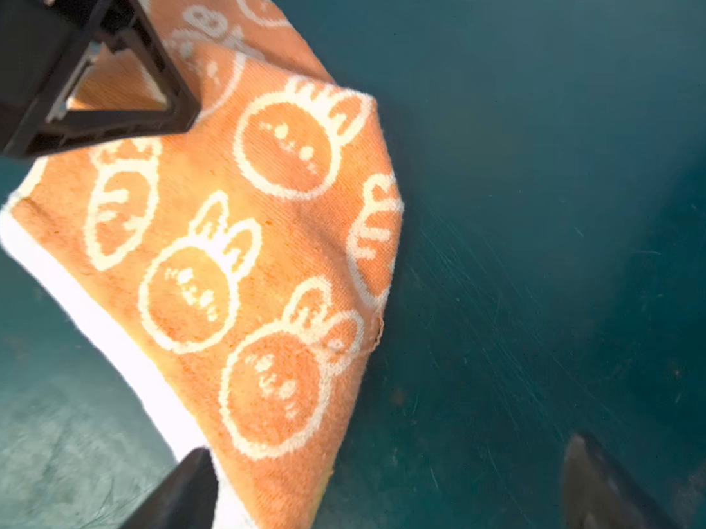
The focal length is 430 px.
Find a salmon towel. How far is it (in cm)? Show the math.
Position in the image: (211, 245)
Edge pixels: (56, 299), (350, 90)
Apparent size = √((350 - 56)² + (299 - 90)²) = 361 px
Real size ≈ 16.4 cm
Distance = focal length · real size / apparent size = 430 · 16.4 / 361 = 19.5 cm
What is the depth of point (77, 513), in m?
0.181
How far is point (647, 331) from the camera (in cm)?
21.4
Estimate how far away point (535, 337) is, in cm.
21.1
